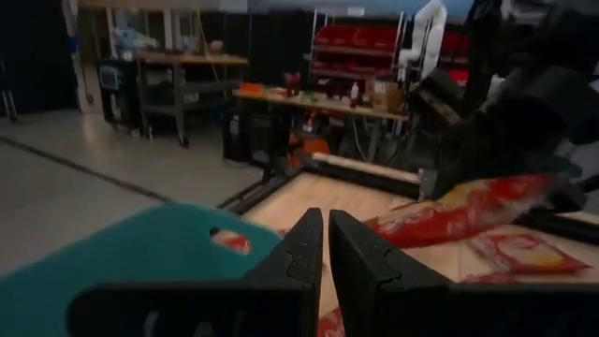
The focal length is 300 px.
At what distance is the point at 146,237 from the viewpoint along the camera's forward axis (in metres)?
0.34

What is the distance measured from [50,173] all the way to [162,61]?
174.1 centimetres

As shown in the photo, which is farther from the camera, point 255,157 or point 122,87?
point 122,87

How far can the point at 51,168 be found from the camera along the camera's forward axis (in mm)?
2762

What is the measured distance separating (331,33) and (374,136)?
153.9 cm

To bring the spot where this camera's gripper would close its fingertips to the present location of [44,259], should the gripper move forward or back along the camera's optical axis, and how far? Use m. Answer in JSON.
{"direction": "forward", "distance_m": 0.144}

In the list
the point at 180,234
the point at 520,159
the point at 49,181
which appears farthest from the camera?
the point at 49,181

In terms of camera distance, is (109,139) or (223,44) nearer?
(109,139)

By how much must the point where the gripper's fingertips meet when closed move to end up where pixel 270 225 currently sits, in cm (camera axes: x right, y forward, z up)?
(-6.8, 44.4, -8.0)

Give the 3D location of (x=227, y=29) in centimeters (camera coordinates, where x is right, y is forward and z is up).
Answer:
(-102.8, 420.5, 197.3)

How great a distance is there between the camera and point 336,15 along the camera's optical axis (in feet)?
12.60

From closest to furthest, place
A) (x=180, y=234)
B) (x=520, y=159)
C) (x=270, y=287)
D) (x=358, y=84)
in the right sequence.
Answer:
1. (x=270, y=287)
2. (x=520, y=159)
3. (x=180, y=234)
4. (x=358, y=84)

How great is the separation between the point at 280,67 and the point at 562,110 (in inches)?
160.18

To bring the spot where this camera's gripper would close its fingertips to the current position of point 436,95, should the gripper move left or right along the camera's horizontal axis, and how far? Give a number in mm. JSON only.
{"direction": "right", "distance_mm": 128}

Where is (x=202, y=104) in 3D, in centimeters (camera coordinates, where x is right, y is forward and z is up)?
(-128.5, 392.8, 86.5)

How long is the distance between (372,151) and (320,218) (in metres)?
3.17

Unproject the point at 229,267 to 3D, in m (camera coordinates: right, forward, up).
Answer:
(-0.088, 0.371, -0.118)

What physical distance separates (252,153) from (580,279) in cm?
293.1

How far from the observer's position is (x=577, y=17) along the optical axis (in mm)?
248

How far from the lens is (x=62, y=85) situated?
14.005 ft

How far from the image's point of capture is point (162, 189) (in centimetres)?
259.4

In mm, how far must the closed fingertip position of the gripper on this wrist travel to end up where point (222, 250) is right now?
294

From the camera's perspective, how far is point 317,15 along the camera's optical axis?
3866 millimetres

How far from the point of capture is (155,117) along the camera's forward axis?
4.03 metres

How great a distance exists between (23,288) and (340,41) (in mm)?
3960

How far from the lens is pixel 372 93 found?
3006mm
